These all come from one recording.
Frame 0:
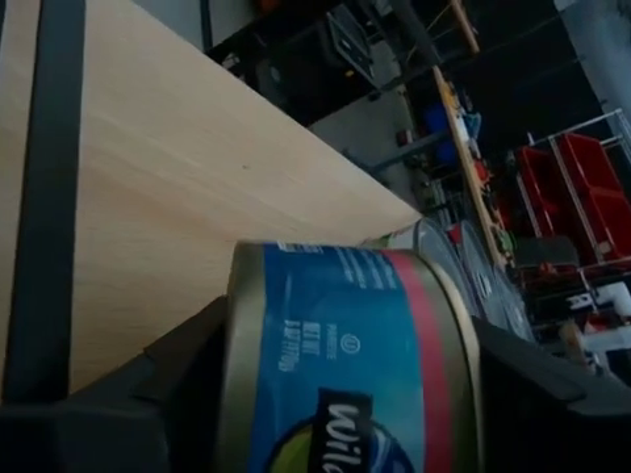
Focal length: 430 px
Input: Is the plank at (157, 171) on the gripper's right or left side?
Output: left
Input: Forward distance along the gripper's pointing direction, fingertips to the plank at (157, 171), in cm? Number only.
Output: 5.3
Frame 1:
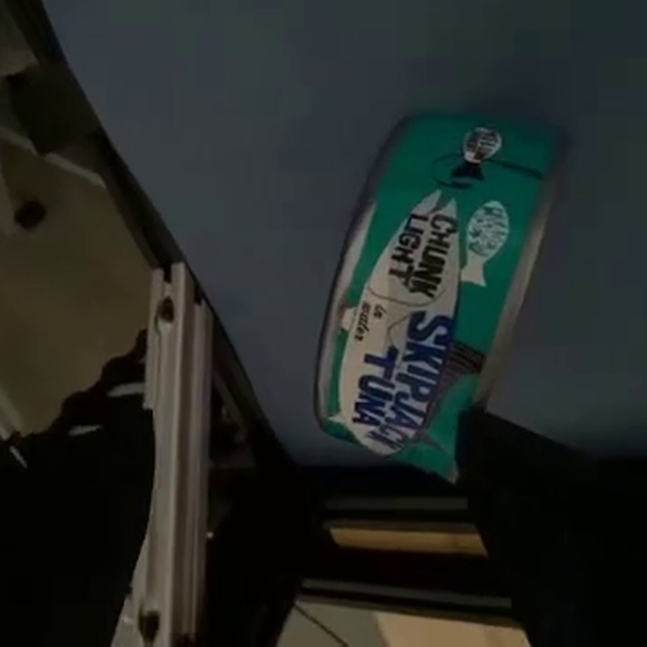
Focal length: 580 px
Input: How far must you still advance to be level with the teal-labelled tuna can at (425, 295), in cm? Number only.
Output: 1.8
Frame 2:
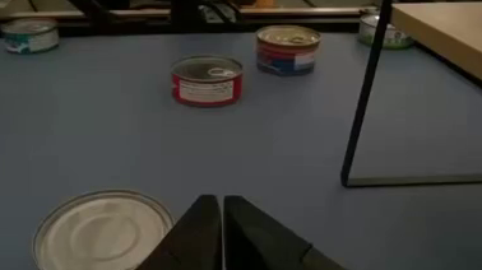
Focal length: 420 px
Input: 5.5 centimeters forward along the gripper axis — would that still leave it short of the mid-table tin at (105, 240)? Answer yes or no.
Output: Yes
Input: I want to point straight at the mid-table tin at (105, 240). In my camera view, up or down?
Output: down
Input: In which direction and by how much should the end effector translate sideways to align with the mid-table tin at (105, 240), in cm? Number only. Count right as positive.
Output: -5.7
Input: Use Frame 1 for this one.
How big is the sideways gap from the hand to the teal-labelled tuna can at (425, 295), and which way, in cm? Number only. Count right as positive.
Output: 2.4
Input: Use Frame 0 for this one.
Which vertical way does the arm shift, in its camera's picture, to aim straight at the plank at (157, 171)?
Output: up
